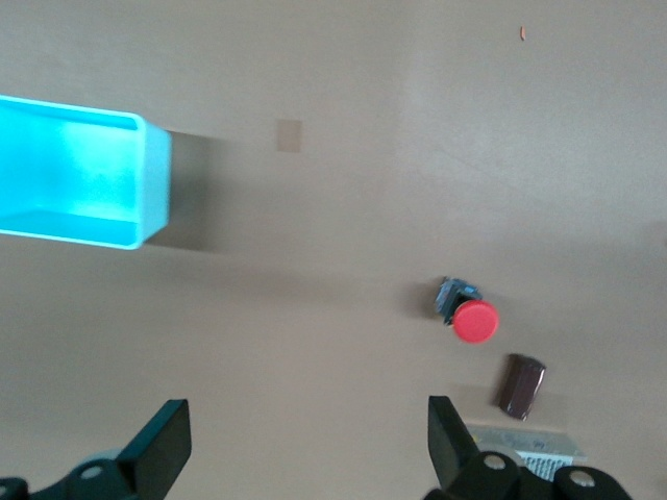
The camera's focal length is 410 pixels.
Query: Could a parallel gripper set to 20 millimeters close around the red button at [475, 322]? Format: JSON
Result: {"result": false}
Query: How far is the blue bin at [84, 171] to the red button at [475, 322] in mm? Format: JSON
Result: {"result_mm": 391}
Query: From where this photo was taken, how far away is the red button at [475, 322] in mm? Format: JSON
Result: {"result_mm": 340}
